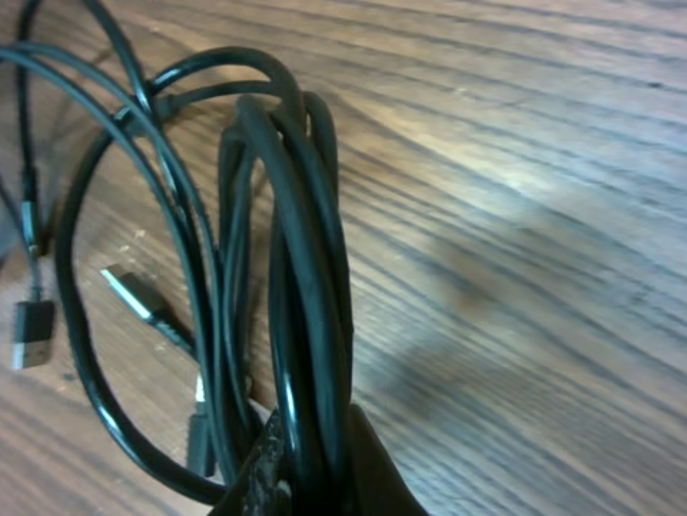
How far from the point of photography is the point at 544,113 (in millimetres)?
138

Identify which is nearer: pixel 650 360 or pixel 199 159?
pixel 650 360

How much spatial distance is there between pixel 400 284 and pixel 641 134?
0.081 meters

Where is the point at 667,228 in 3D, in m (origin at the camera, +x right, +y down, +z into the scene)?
(0.087, -0.008, 0.126)

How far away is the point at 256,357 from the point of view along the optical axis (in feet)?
0.563

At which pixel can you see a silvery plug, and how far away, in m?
(130, 297), 0.190 m

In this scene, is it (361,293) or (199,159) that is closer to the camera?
(361,293)

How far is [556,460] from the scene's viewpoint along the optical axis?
0.134 m

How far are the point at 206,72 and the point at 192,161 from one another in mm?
36

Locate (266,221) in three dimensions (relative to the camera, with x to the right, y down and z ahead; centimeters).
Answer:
(-2.8, -1.3, 17.1)

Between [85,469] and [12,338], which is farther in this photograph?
[12,338]

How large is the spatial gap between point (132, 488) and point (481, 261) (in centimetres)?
17.0

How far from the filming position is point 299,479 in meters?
0.066

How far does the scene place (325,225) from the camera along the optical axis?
8.0 centimetres

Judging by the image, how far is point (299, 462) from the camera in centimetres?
6.9

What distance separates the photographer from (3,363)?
8.92 inches

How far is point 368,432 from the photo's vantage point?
0.260 ft

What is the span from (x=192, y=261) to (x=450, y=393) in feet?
0.335
